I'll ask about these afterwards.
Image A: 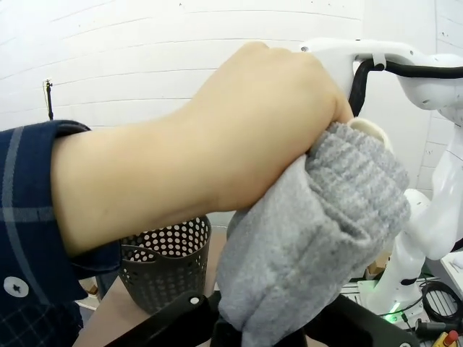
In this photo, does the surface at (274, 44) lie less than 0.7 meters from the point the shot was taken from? No.
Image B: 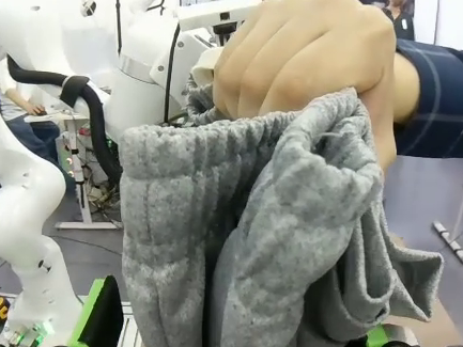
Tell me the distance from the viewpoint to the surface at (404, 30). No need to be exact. About 3.9 meters.
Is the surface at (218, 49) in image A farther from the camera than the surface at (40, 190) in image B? Yes.
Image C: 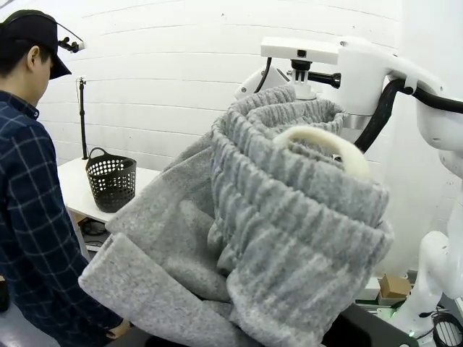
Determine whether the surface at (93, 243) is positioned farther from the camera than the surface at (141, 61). Yes.
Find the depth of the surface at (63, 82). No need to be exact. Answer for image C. About 1.8 meters.
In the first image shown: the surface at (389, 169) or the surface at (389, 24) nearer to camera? The surface at (389, 169).
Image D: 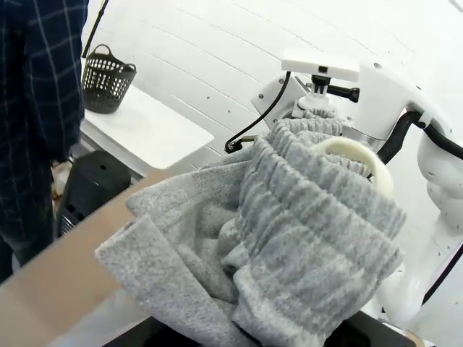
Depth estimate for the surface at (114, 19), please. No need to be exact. About 1.6 meters.
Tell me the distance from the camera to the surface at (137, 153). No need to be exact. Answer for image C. About 1.9 meters.
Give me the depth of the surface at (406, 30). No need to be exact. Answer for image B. About 3.9 meters.
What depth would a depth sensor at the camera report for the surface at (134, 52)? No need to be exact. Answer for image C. About 1.6 meters.
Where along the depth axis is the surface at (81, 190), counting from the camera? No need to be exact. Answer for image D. About 1.1 meters.
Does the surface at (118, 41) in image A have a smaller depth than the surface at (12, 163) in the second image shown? No.
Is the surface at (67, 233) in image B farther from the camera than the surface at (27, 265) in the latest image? Yes.
